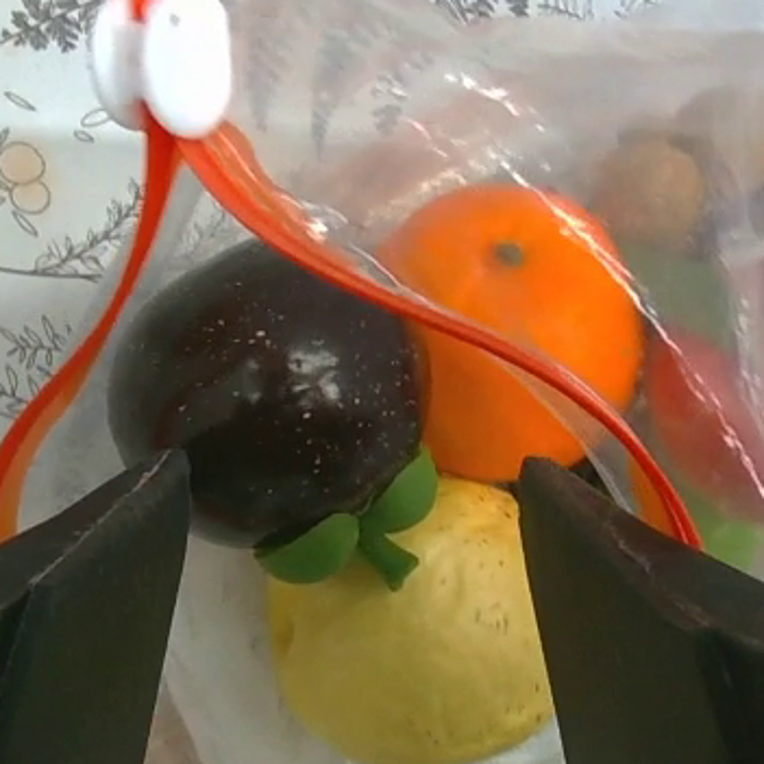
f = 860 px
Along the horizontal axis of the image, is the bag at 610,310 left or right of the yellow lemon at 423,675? right
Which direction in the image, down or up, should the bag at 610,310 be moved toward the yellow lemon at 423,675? down
